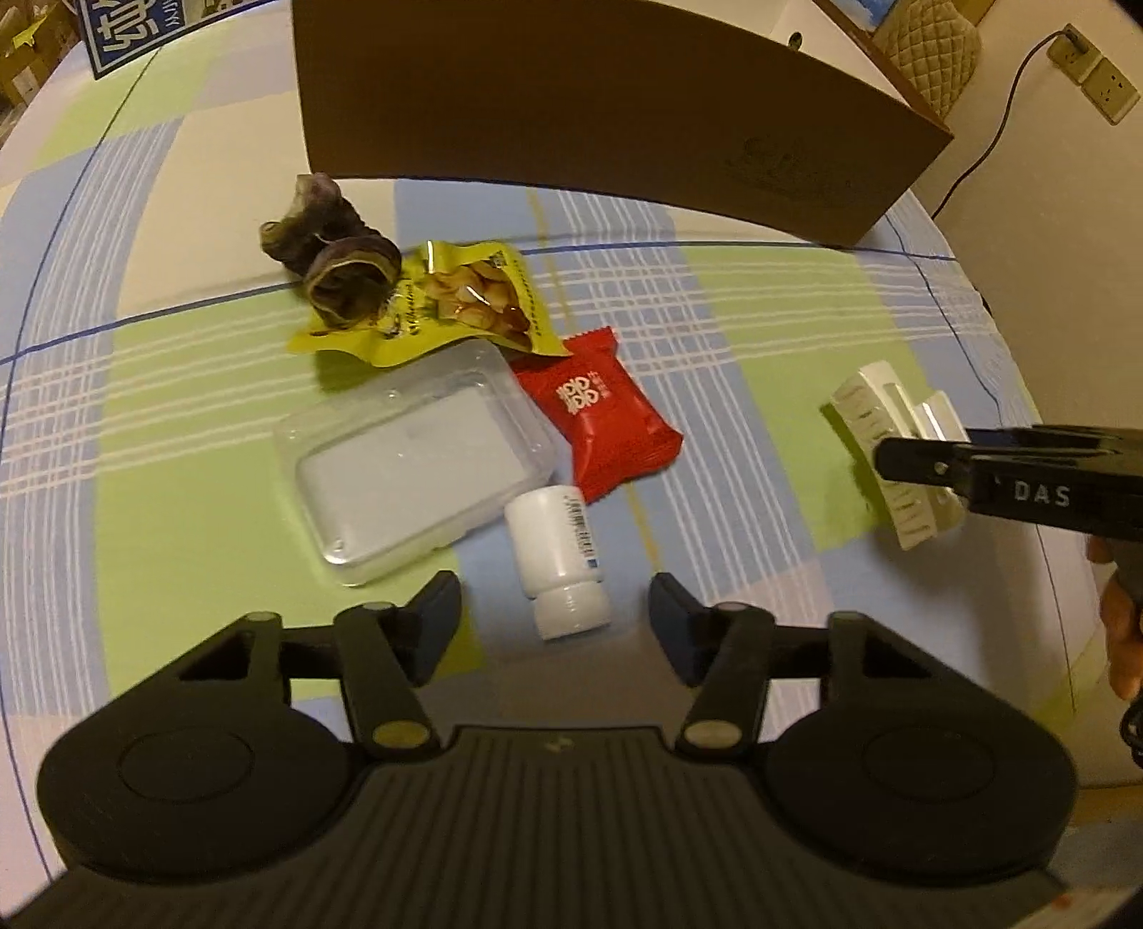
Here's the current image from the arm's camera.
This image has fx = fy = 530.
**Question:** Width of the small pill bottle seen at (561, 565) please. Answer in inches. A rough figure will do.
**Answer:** I'd estimate 1 inch.

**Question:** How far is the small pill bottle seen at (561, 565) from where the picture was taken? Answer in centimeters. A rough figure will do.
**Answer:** About 16 centimeters from the camera.

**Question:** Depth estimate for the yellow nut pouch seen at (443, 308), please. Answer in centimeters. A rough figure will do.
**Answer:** Close to 20 centimeters.

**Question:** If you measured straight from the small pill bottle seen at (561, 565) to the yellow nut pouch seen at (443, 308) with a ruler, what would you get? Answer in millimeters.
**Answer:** It's about 110 millimeters.

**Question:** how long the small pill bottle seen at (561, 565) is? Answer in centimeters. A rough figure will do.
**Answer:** 5 centimeters, roughly.

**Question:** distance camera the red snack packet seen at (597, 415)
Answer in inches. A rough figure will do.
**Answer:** Around 8 inches.

